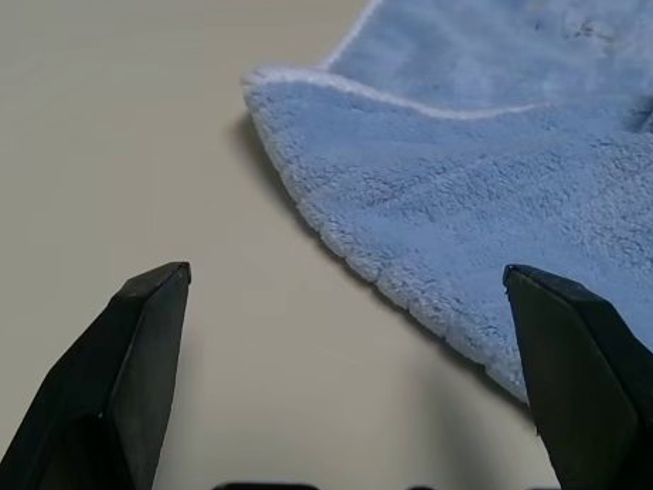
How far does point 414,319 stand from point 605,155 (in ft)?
0.32

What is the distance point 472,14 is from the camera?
11.80 inches

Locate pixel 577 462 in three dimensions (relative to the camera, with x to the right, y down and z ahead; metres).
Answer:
(0.040, 0.034, 0.092)

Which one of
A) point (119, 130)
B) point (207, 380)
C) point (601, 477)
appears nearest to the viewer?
point (601, 477)

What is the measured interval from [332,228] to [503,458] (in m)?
0.09

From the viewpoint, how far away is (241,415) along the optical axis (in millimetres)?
160

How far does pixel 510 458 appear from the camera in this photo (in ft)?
0.52

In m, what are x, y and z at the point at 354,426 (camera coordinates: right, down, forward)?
(0.008, 0.051, 0.161)

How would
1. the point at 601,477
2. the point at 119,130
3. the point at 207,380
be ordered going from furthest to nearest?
the point at 119,130
the point at 207,380
the point at 601,477

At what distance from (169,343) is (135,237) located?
3.89 inches

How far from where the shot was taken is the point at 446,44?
27.9cm

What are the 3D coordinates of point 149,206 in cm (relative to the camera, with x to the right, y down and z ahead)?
(-6.7, -1.5, 20.8)

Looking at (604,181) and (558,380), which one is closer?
(558,380)

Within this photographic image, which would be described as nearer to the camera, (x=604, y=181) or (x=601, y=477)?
(x=601, y=477)

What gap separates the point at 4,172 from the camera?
214mm

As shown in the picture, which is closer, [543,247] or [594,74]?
[543,247]

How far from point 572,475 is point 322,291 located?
107mm

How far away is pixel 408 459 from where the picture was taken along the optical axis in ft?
0.51

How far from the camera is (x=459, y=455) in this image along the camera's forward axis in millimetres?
158

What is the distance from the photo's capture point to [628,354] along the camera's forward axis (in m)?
0.09

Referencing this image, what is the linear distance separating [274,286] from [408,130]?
83mm

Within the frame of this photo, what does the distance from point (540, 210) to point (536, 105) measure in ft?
0.24

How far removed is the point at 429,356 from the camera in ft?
0.58
